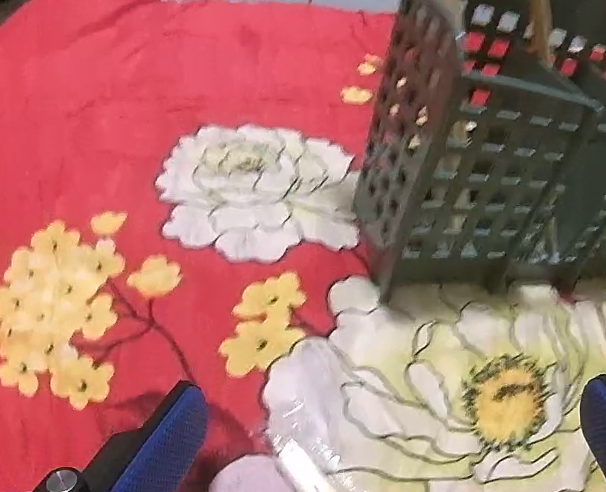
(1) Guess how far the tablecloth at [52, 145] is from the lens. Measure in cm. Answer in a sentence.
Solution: Seen from the camera, the tablecloth at [52, 145] lies at a depth of 24.5 cm.
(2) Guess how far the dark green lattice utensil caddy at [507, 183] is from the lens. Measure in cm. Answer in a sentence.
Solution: Seen from the camera, the dark green lattice utensil caddy at [507, 183] lies at a depth of 16.7 cm.
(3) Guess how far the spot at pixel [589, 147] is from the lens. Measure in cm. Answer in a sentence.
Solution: Seen from the camera, the spot at pixel [589, 147] lies at a depth of 17.5 cm.
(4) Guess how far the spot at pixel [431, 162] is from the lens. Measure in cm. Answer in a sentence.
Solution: Seen from the camera, the spot at pixel [431, 162] lies at a depth of 15.5 cm.
